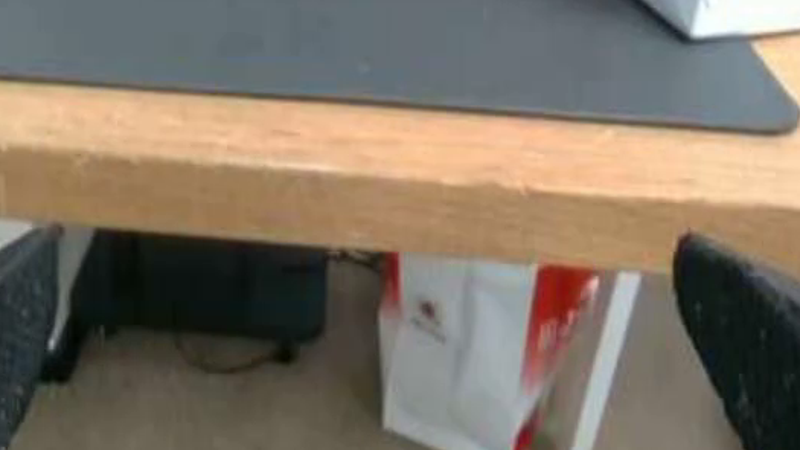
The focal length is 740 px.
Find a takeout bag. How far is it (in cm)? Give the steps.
Location: (476, 331)
Opposite edges: (381, 307), (552, 379)
Size in the image = √((552 − 381)² + (379 − 307)²) = 186 px
Real size ≈ 26.4 cm
Distance = focal length × real size ÷ size in the image = 740 × 26.4 ÷ 186 = 105.0 cm
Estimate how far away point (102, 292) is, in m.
1.302
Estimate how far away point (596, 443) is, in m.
1.203
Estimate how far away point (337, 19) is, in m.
0.291
